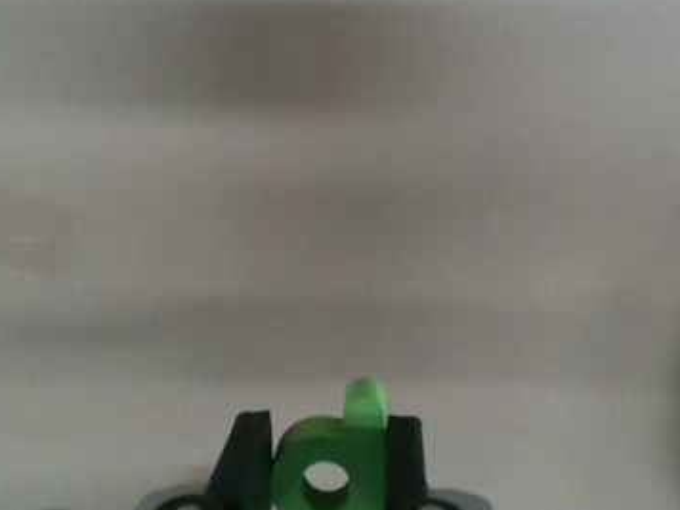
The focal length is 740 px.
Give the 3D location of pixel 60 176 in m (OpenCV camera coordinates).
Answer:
(-0.084, -0.024, 0.225)

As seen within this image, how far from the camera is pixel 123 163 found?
0.731ft

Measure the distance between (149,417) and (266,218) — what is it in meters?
0.08

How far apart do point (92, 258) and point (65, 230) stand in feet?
0.04

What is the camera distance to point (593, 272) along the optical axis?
0.23 m

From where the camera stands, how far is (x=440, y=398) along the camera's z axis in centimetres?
25.2

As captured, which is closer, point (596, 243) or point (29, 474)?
point (596, 243)

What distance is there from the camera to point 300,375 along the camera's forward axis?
251 mm

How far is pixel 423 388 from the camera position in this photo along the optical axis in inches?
9.86

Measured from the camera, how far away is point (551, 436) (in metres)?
0.26

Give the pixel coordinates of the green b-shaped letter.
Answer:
(331, 467)

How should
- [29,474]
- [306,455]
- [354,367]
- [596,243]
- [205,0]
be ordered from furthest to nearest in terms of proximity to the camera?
[29,474], [354,367], [596,243], [205,0], [306,455]

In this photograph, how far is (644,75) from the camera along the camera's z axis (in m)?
0.21

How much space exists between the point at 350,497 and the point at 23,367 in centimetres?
15.0

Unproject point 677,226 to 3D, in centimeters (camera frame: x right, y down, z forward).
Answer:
(10.5, -0.9, 22.3)

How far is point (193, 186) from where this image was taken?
0.738ft

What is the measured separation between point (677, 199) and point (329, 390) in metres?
0.13

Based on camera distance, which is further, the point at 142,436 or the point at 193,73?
the point at 142,436
